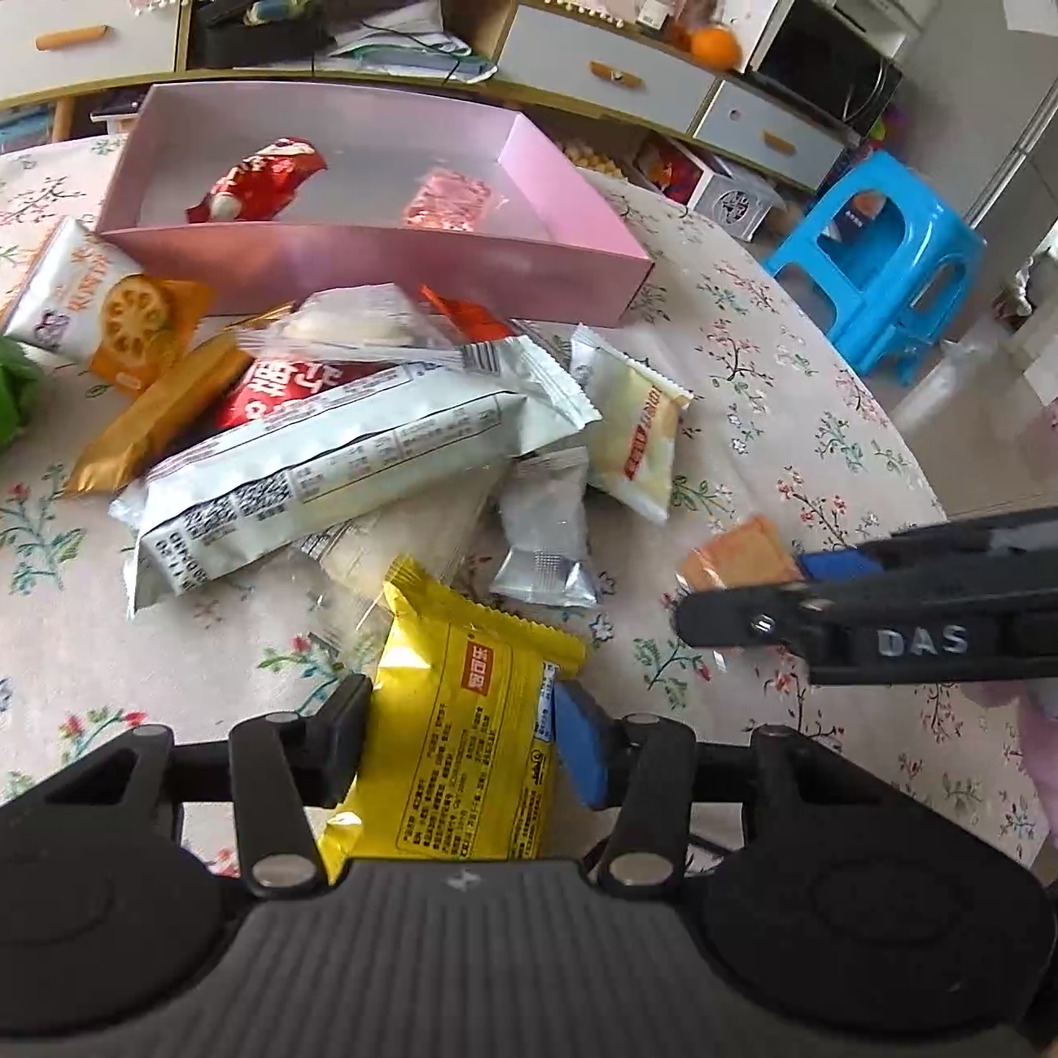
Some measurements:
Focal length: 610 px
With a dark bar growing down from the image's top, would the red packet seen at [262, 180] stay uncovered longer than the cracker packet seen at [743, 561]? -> no
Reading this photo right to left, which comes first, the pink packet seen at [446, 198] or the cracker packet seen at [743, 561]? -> the cracker packet
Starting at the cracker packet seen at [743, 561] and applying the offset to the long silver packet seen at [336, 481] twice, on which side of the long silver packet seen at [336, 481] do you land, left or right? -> left
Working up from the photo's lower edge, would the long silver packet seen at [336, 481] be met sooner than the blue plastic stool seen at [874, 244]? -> yes
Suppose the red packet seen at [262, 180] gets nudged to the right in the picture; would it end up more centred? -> yes
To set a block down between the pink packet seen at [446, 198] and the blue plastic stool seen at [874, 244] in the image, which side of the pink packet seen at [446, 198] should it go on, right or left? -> right
